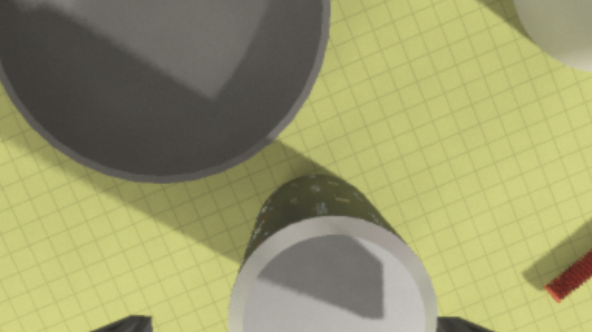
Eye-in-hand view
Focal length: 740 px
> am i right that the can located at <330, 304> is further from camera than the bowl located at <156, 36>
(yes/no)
no
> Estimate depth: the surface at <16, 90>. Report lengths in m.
0.281 meters
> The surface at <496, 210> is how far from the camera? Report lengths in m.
0.315 meters
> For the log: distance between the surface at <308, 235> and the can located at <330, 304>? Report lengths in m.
0.018 meters
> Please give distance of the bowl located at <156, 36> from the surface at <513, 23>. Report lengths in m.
0.147 meters
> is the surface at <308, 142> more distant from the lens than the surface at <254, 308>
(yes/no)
yes
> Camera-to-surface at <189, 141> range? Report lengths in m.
0.298 meters
